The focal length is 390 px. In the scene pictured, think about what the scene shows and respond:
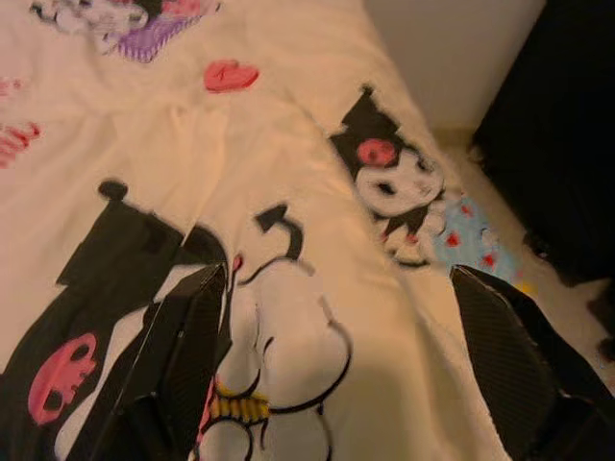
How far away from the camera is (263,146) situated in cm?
29.4

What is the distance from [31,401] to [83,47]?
1.533ft

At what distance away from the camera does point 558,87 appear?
0.806 metres

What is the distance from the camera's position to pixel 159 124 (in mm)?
367

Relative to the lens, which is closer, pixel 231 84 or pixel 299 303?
pixel 299 303

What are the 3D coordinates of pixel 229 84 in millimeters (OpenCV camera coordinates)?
(-98, -174, 487)

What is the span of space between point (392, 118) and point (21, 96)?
1.350 ft

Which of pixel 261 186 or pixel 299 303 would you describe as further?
pixel 261 186

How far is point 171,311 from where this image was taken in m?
0.082

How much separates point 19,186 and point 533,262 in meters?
0.949

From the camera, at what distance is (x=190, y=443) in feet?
0.250

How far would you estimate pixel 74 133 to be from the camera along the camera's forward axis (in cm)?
33.2

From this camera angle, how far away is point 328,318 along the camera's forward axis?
0.179 metres

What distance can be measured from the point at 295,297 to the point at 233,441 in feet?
0.215

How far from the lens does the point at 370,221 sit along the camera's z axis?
24.0 centimetres

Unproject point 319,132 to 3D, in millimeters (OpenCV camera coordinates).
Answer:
(8, -75, 314)

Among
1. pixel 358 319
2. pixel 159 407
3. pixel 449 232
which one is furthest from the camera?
pixel 449 232

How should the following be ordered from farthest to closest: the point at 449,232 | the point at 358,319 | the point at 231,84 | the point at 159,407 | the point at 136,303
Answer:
the point at 231,84 → the point at 449,232 → the point at 136,303 → the point at 358,319 → the point at 159,407

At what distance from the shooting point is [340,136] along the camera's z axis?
1.417 feet

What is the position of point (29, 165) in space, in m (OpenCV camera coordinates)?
(-0.210, -0.046, 0.297)

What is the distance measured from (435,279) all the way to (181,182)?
0.702 ft

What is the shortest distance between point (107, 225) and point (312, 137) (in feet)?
0.518

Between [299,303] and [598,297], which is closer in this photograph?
[299,303]
